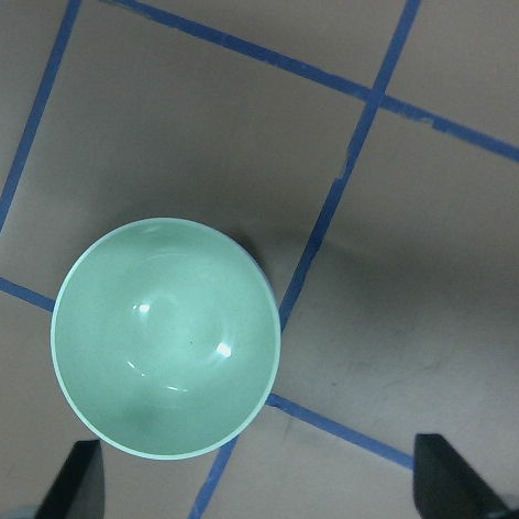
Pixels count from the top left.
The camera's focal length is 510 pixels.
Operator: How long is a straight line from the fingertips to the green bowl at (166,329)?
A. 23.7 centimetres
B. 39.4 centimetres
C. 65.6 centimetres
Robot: A.
